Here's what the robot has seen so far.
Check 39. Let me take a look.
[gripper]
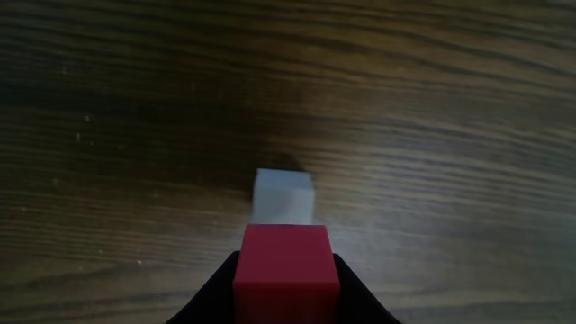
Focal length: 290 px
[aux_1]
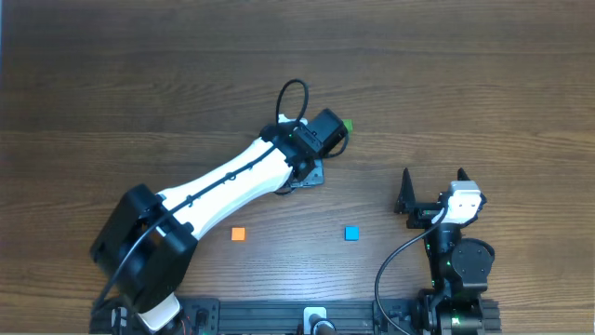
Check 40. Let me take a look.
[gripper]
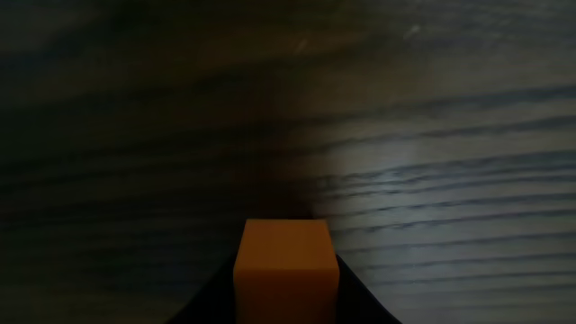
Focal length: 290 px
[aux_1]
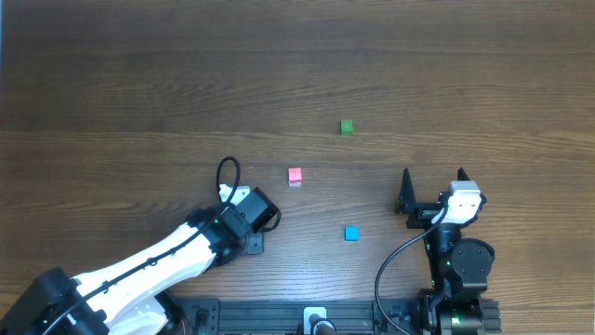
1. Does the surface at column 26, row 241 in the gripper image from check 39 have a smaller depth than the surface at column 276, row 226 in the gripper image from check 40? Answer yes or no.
no
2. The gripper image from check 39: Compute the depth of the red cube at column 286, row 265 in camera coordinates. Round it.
~7 centimetres
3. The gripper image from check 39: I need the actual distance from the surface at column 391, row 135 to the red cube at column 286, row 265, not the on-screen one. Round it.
~10 centimetres
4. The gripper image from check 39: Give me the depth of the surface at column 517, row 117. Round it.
~15 centimetres
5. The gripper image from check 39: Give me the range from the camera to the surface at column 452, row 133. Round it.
~15 centimetres
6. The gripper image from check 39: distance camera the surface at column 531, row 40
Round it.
~14 centimetres
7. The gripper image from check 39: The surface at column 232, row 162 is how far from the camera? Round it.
~15 centimetres
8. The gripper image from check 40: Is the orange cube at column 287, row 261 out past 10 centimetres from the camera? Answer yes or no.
no
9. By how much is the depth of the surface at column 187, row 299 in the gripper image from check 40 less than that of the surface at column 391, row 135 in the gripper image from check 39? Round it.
4 centimetres
